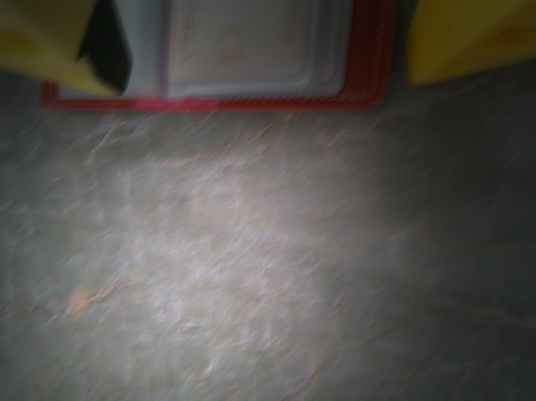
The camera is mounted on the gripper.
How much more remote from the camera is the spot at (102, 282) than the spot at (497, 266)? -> Around 2.7 inches, I think.
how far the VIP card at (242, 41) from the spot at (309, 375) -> That's roughly 4.5 inches.
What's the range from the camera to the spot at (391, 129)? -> 3.9 inches from the camera.
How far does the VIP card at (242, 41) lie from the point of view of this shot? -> The camera is 4.1 inches from the VIP card at (242, 41).
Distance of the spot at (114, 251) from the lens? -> The depth is 6.0 inches.
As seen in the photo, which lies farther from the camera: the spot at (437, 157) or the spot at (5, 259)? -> The spot at (5, 259) is further.
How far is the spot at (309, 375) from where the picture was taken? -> It's about 4.5 inches away.
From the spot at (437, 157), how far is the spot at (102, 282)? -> Best guess: 6.1 inches.
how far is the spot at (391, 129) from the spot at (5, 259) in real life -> Roughly 8.7 inches in a straight line.
